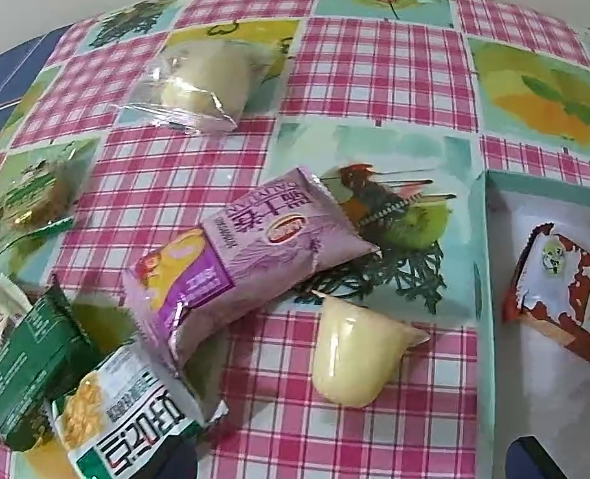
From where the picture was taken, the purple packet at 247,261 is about 154 mm away.
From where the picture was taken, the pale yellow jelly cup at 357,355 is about 138 mm away.
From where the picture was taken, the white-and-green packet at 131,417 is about 140 mm away.
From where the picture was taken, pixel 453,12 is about 296 mm away.
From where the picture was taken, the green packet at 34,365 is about 156 mm away.
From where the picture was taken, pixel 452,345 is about 164 mm away.
